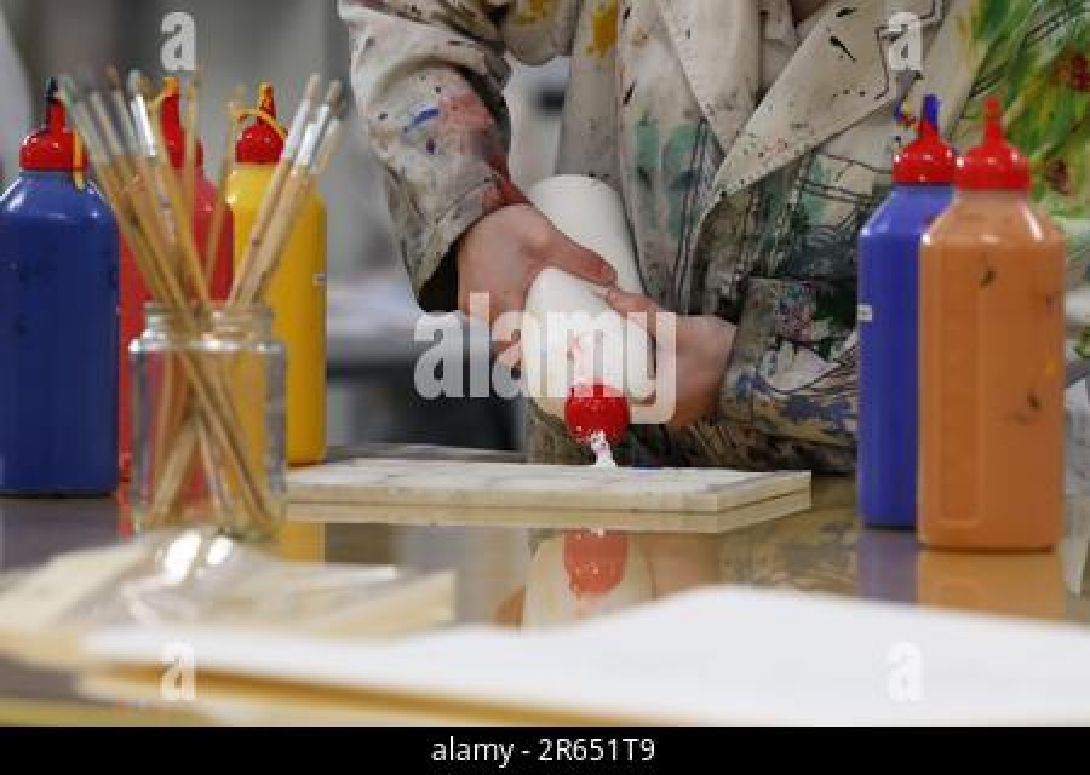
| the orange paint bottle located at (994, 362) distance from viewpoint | 1.9 meters |
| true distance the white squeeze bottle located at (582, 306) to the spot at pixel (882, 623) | 0.6 meters |
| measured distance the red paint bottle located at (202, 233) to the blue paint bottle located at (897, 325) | 0.5 meters |
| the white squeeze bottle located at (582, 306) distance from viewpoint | 2.3 meters |
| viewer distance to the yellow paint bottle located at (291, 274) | 2.3 meters |
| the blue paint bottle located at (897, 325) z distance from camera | 2.1 meters |
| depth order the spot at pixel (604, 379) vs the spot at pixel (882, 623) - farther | the spot at pixel (604, 379) |
